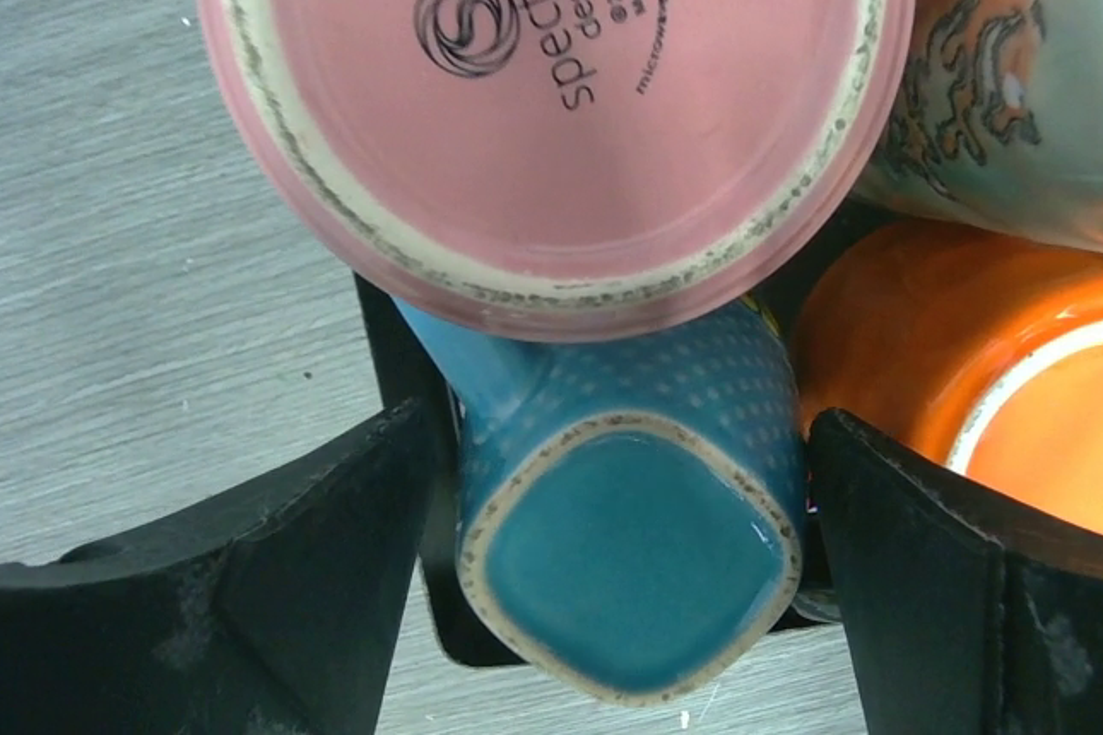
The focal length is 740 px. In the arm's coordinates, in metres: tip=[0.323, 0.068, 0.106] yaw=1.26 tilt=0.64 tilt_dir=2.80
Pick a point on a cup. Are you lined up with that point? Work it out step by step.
Cup: at (630, 529)
Where the gripper would land if lowered vertically: (618, 423)
Gap right in the picture ≈ 0.002 m
Gap up in the picture ≈ -0.005 m
Picture right, in the arm's axes = (cos(yaw), sin(yaw)) = (cos(1.26), sin(1.26)) = (0.306, 0.952)
Picture up, in the arm's axes = (-sin(yaw), cos(yaw)) = (-0.952, 0.306)
Move = gap right · picture right + gap up · picture up = 0.002 · (0.306, 0.952) + (-0.005) · (-0.952, 0.306) = (0.005, 0.000) m
Target = tip + move = (0.323, 0.068) + (0.005, 0.000) = (0.328, 0.068) m
Length of the move = √(0.005² + 0.000²) = 0.005 m
Lined up (within 0.02 m)? 0.005 < 0.02, so yes
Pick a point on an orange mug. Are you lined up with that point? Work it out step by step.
Orange mug: at (1067, 371)
Where the gripper would land if lowered vertically: (618, 423)
Gap right in the picture ≈ 0.080 m
Gap up in the picture ≈ 0.015 m
Picture right, in the arm's axes = (cos(yaw), sin(yaw)) = (cos(1.26), sin(1.26)) = (0.306, 0.952)
Picture up, in the arm's axes = (-sin(yaw), cos(yaw)) = (-0.952, 0.306)
Move = gap right · picture right + gap up · picture up = 0.080 · (0.306, 0.952) + 0.015 · (-0.952, 0.306) = (0.010, 0.081) m
Target = tip + move = (0.323, 0.068) + (0.010, 0.081) = (0.333, 0.149) m
Length of the move = √(0.010² + 0.081²) = 0.082 m
Lined up (within 0.02 m)? 0.082 ≥ 0.02, so no
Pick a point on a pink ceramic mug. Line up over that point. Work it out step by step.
Pink ceramic mug: at (560, 103)
Where the gripper would land if lowered vertically: (618, 423)
Gap right in the picture ≈ -0.007 m
Gap up in the picture ≈ 0.059 m
Picture right, in the arm's axes = (cos(yaw), sin(yaw)) = (cos(1.26), sin(1.26)) = (0.306, 0.952)
Picture up, in the arm's axes = (-sin(yaw), cos(yaw)) = (-0.952, 0.306)
Move = gap right · picture right + gap up · picture up = -0.007 · (0.306, 0.952) + 0.059 · (-0.952, 0.306) = (-0.058, 0.011) m
Target = tip + move = (0.323, 0.068) + (-0.058, 0.011) = (0.265, 0.079) m
Length of the move = √((-0.058)² + 0.011²) = 0.059 m
Lined up before the move (within 0.02 m)? 0.059 ≥ 0.02, so no
